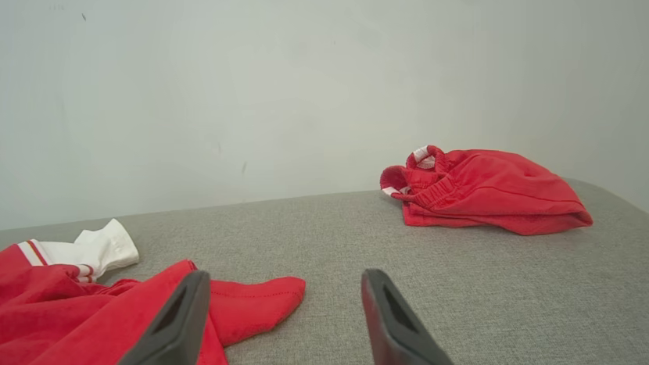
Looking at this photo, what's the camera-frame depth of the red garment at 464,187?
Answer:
350 millimeters
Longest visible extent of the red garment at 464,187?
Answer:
180 millimeters
